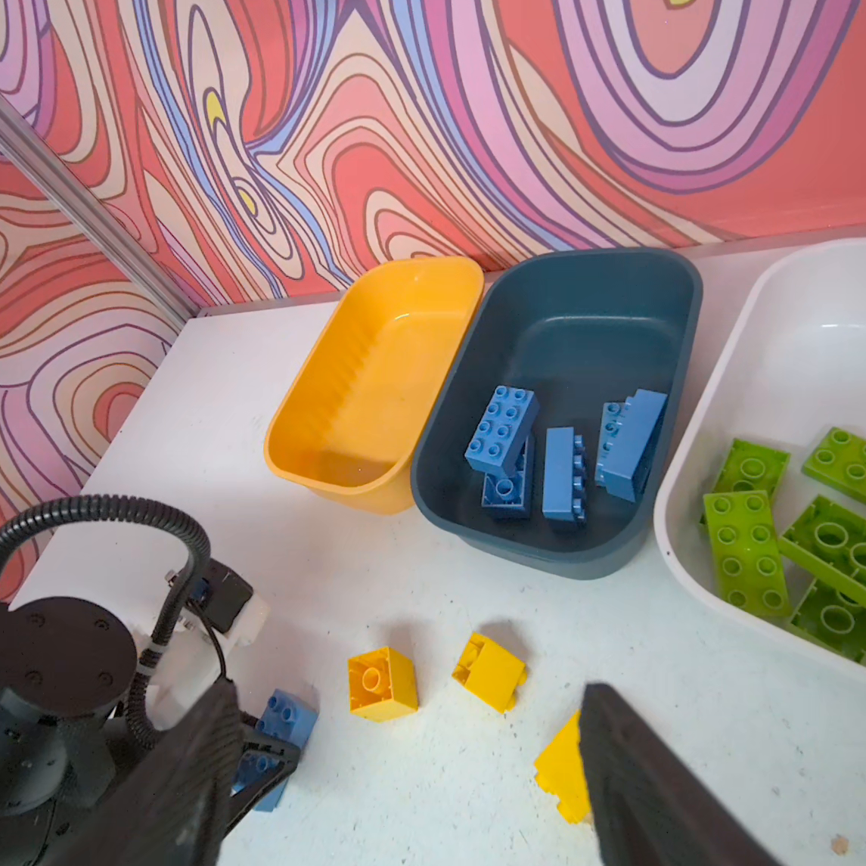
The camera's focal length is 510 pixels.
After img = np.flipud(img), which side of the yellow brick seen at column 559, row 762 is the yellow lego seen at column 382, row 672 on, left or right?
Left.

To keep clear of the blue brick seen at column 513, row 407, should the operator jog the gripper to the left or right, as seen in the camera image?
Left.

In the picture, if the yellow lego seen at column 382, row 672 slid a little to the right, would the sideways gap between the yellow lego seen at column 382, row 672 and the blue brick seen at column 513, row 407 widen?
No.

